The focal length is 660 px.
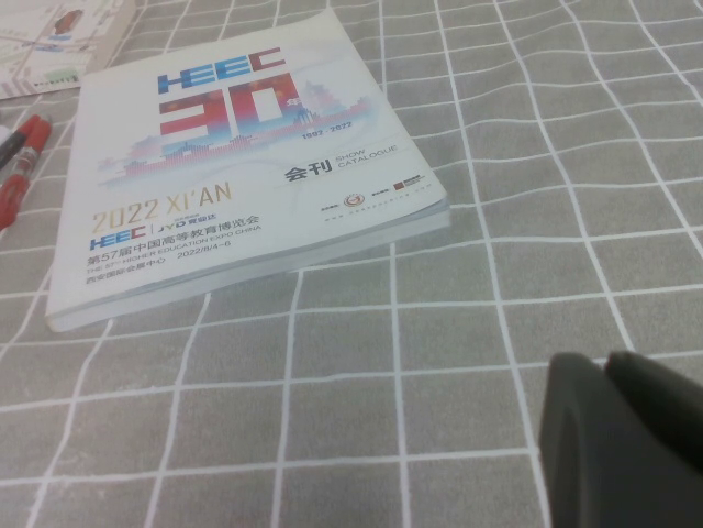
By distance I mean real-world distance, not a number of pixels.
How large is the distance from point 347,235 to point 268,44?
226 mm

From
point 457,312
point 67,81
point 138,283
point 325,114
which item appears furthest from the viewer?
point 67,81

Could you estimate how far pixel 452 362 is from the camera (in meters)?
0.270

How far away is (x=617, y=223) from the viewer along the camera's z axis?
12.33 inches

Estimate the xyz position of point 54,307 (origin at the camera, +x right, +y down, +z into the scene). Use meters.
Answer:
(-0.140, 0.017, 0.324)

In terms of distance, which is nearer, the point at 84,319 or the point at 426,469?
the point at 426,469

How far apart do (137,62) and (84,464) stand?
0.336 metres

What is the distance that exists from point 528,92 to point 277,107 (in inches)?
6.13

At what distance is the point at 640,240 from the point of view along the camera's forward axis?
0.993 ft

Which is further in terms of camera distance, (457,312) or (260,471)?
(457,312)

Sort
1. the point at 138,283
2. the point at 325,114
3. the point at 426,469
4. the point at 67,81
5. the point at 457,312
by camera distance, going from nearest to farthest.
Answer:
the point at 426,469 → the point at 457,312 → the point at 138,283 → the point at 325,114 → the point at 67,81

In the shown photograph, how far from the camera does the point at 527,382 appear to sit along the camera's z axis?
25.6 centimetres

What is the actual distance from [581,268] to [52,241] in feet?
0.944

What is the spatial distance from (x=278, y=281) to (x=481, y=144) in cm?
14.5

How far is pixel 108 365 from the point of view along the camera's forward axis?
0.304m

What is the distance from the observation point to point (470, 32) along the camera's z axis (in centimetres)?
48.1

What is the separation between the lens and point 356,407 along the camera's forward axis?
26.2 cm

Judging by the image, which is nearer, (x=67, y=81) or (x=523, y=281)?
(x=523, y=281)

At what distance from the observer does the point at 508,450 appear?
9.27 inches

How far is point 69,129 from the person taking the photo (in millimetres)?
479

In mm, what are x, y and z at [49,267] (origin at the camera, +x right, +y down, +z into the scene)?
(-161, -2, 367)

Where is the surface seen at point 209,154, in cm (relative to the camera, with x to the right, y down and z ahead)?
(-7.9, -6.9, 39.2)

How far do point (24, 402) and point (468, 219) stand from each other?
0.224 meters
